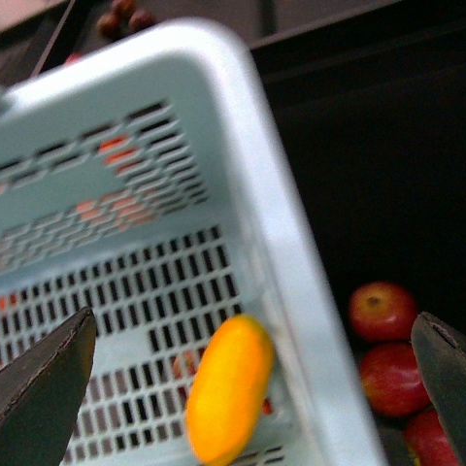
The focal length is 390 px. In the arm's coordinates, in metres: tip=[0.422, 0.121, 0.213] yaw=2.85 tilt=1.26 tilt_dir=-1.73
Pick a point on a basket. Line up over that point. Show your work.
Basket: pixel (122, 186)
Spot straight below the gripper: (314, 409)
Error right in the image ≈ -0.112 m
Error up in the image ≈ 0.163 m
Image right, in the arm's axes = (cos(yaw), sin(yaw)) = (cos(2.85), sin(2.85)) = (-0.958, 0.287)
Image up, in the arm's axes = (-sin(yaw), cos(yaw)) = (-0.287, -0.958)
Move = error right × image right + error up × image up = -0.112 × (-0.958, 0.287) + 0.163 × (-0.287, -0.958) = (0.061, -0.188) m
Target = tip + move = (0.422, 0.121) + (0.061, -0.188) = (0.483, -0.067) m
Distance to move = √(0.061² + (-0.188)²) = 0.198 m
Lined up already (within 0.02 m)? 0.198 ≥ 0.02, so no
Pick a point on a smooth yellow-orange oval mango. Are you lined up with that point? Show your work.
Smooth yellow-orange oval mango: pixel (224, 403)
Spot straight below the gripper: (314, 409)
Error right in the image ≈ -0.084 m
Error up in the image ≈ 0.044 m
Image right, in the arm's axes = (cos(yaw), sin(yaw)) = (cos(2.85), sin(2.85)) = (-0.958, 0.287)
Image up, in the arm's axes = (-sin(yaw), cos(yaw)) = (-0.287, -0.958)
Move = error right × image right + error up × image up = -0.084 × (-0.958, 0.287) + 0.044 × (-0.287, -0.958) = (0.068, -0.066) m
Target = tip + move = (0.422, 0.121) + (0.068, -0.066) = (0.490, 0.055) m
Distance to move = √(0.068² + (-0.066)²) = 0.095 m
Lined up (within 0.02 m)? 0.095 ≥ 0.02, so no
